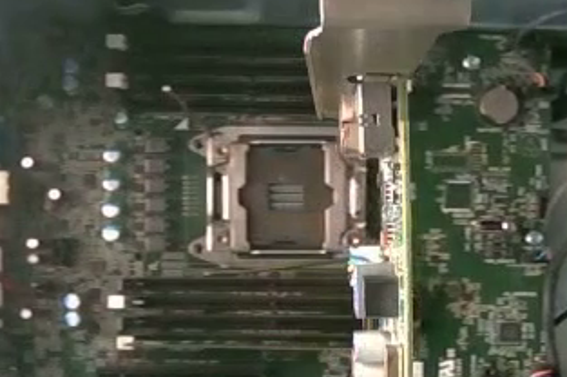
teleop here, will the CPU socket fit between the pads at 4.4 cm open? Return JSON. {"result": false}
Depth reading at the CPU socket? Use centimeters. No need to be exact. Return JSON. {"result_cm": 38}
